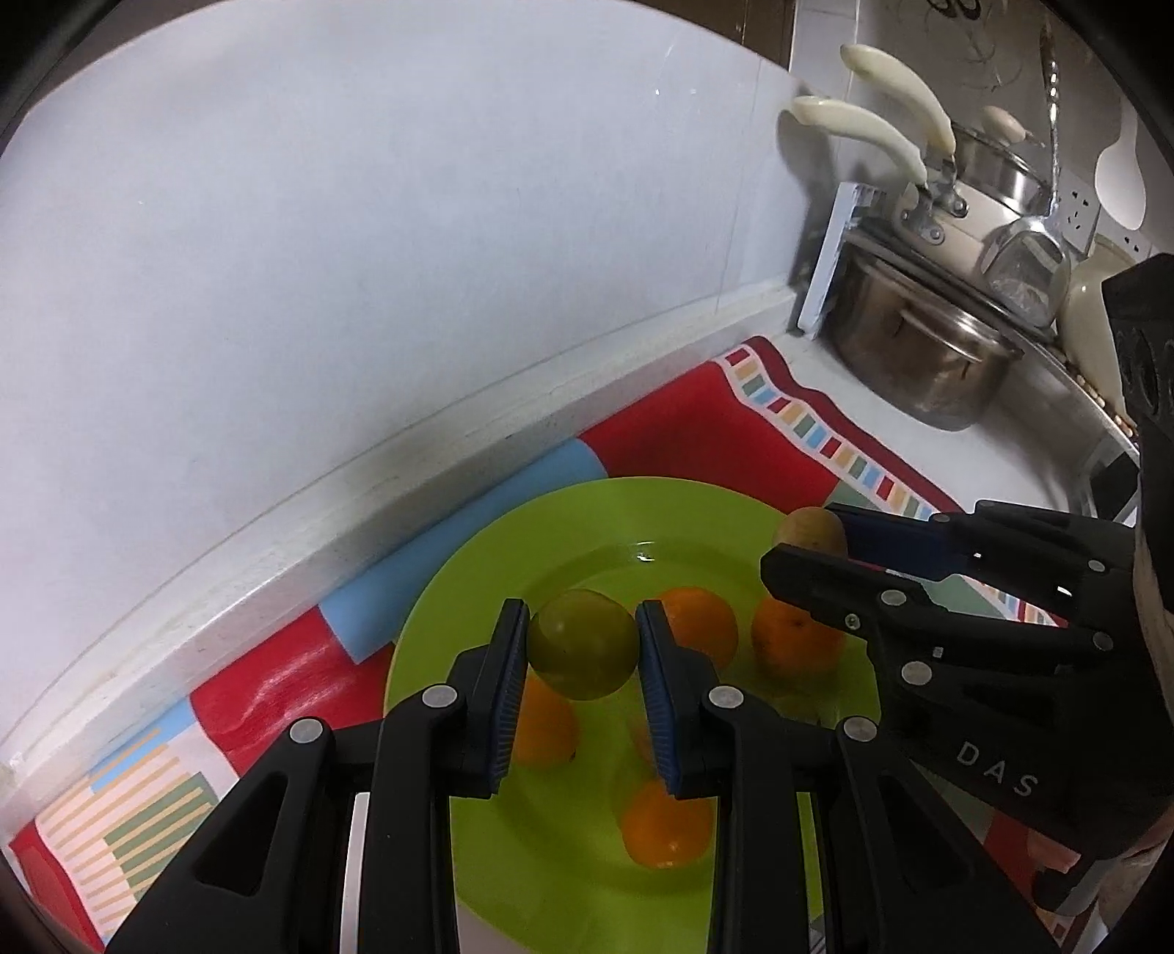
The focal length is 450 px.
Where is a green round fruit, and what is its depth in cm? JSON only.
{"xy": [580, 641], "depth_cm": 10.0}
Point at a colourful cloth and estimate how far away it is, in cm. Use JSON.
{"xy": [735, 422], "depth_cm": 27.2}
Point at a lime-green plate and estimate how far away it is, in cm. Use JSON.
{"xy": [544, 866], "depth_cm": 11.5}
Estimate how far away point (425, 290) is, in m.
0.144
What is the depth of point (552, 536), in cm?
19.8
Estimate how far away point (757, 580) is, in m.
0.193
